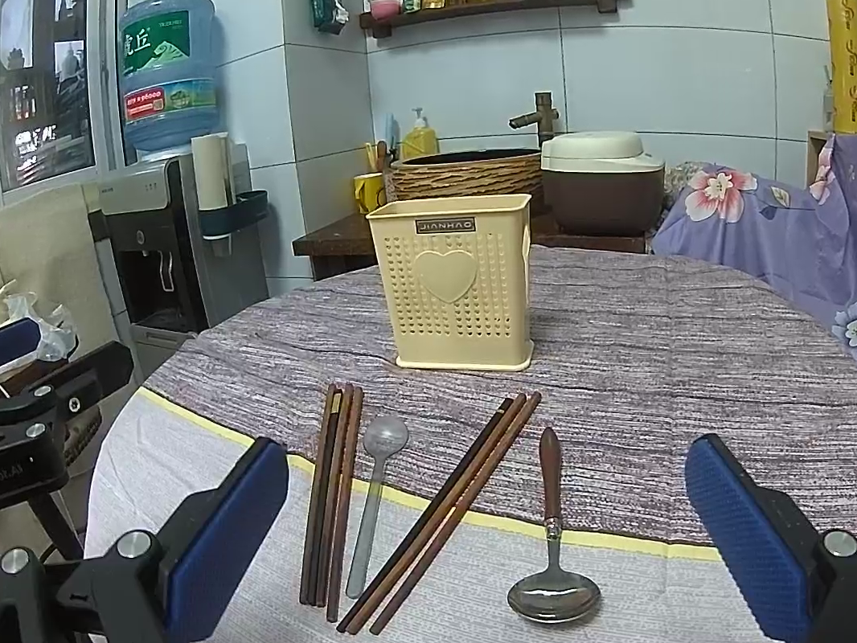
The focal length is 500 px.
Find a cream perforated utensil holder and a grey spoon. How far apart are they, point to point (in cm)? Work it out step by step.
Cream perforated utensil holder: pixel (457, 295), depth ≈ 44.6 cm
Grey spoon: pixel (376, 500), depth ≈ 30.5 cm
Gap in the image plane ≈ 14.6 cm
Depth gap = 44.6 − 30.5 = 14.1 cm
Distance = √(gap in the image plane² + depth gap²) = √(14.6² + 14.1²) = 20.3 cm
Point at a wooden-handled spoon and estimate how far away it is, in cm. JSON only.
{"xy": [553, 544], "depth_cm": 26.1}
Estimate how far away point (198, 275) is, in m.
1.01
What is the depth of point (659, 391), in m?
0.40
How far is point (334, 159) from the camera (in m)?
1.27
